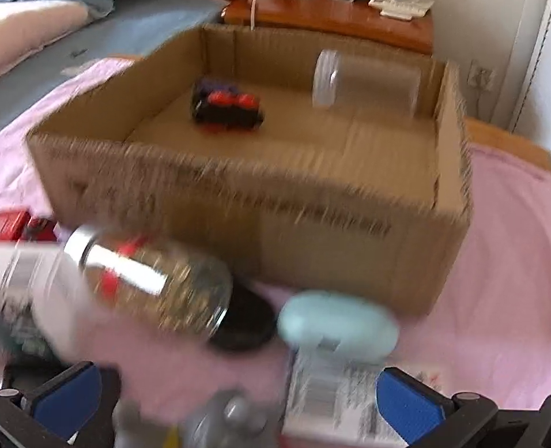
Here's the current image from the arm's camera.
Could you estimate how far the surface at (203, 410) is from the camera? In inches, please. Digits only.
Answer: 6.1
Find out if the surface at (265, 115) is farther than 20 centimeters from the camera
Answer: Yep
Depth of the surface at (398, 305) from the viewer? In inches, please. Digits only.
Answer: 8.4
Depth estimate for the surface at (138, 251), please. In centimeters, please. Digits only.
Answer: 19.1
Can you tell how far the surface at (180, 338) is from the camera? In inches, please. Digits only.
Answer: 8.4
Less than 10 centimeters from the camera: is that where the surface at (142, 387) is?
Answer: Nope
